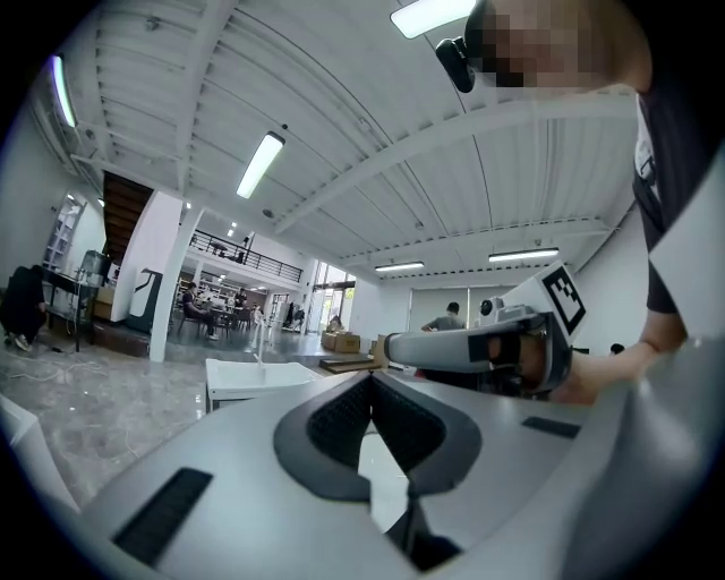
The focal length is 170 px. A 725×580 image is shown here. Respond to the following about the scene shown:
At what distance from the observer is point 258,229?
9.560ft

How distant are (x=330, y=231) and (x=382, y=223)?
1.07 metres

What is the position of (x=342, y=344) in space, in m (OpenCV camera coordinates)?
(-0.704, 1.775, 5.251)

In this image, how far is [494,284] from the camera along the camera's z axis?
3657mm

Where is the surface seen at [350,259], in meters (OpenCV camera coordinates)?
(-0.359, -0.735, 4.252)

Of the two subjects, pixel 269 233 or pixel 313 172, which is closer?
pixel 313 172

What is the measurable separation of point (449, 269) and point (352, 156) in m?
3.59

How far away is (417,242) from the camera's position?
3155 millimetres

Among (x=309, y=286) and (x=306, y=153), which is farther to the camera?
(x=309, y=286)

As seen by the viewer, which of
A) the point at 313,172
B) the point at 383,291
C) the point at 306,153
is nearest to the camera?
the point at 306,153

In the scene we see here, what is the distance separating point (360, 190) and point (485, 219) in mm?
1854

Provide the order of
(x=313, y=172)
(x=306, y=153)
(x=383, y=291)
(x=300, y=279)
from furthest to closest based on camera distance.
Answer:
(x=300, y=279) → (x=383, y=291) → (x=313, y=172) → (x=306, y=153)

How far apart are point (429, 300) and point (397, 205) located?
127.70 inches

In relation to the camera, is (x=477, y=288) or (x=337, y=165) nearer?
(x=337, y=165)

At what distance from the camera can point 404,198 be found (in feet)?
6.87

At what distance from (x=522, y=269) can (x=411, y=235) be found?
302.3 cm

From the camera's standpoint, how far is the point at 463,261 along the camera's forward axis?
3569 millimetres

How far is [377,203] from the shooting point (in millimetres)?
2277

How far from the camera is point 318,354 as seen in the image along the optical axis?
4349 mm

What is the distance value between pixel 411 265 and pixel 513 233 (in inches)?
74.43

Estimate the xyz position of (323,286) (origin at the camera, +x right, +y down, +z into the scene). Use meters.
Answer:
(-1.403, -0.104, 5.690)

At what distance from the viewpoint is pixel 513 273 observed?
338.7 centimetres

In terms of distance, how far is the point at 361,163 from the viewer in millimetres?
1597
